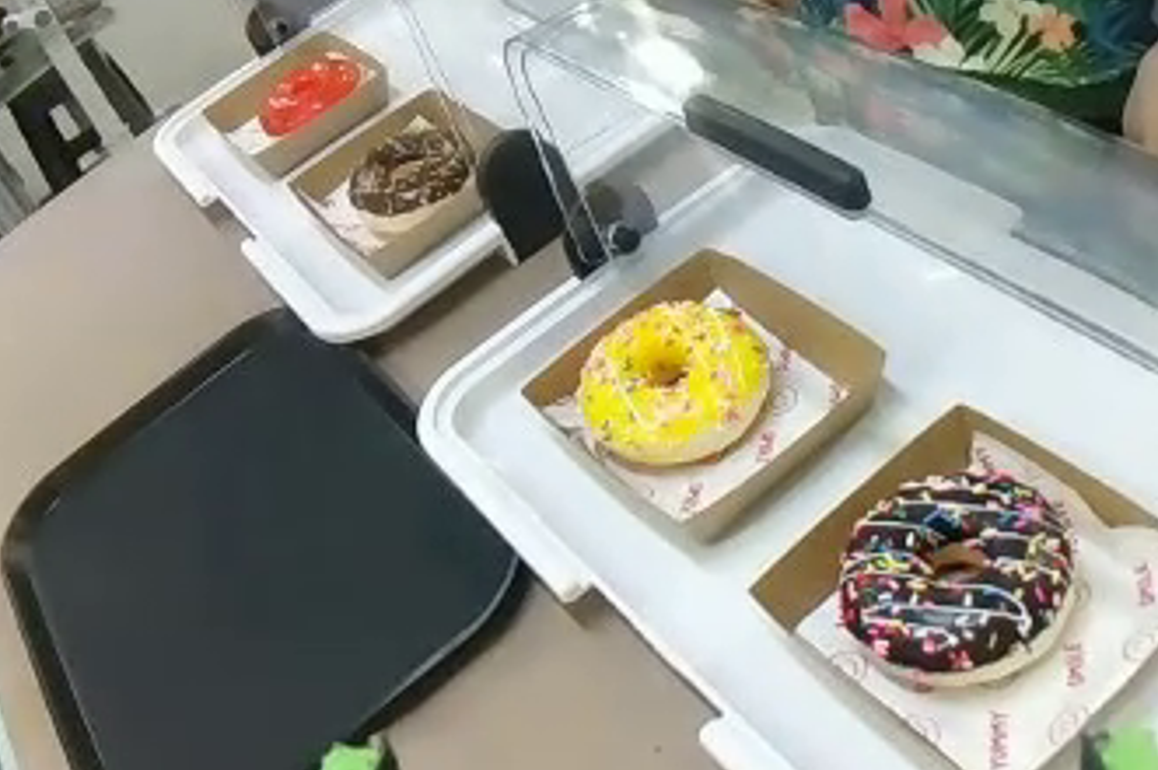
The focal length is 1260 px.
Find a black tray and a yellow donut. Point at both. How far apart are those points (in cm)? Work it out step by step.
Black tray: pixel (250, 568), depth ≈ 65.3 cm
Yellow donut: pixel (676, 376), depth ≈ 61.7 cm
Gap in the image plane ≈ 25.6 cm
Depth gap = 65.3 - 61.7 = 3.6 cm
Total distance = √(gap in the image plane² + depth gap²) = √(25.6² + 3.6²) = 25.9 cm
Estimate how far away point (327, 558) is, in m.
0.64
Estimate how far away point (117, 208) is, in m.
1.00
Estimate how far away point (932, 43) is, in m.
0.71
